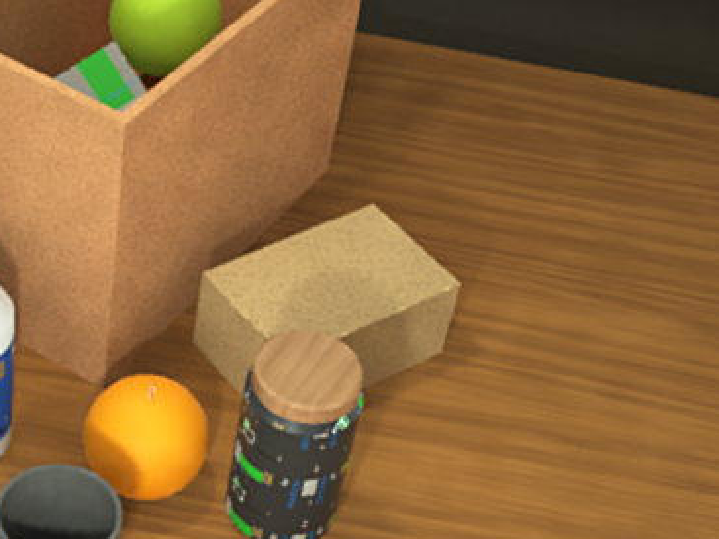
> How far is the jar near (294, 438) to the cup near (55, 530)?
The vector from the jar near (294, 438) to the cup near (55, 530) has a length of 144 millimeters.
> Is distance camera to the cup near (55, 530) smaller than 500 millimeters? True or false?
false
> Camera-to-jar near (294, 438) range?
The estimated depth of the jar near (294, 438) from the camera is 907 millimeters.
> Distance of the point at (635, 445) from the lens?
Relative to the camera, the point at (635, 445) sits at a depth of 1098 millimeters.
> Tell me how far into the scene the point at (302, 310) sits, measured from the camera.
The point at (302, 310) sits 1043 millimeters from the camera.
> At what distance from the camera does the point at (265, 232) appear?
The estimated depth of the point at (265, 232) from the camera is 1198 millimeters.
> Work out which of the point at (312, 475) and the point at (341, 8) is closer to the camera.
For the point at (312, 475) versus the point at (341, 8), closer to the camera is the point at (312, 475).
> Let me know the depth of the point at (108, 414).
From the look of it, the point at (108, 414) is 954 millimeters from the camera.
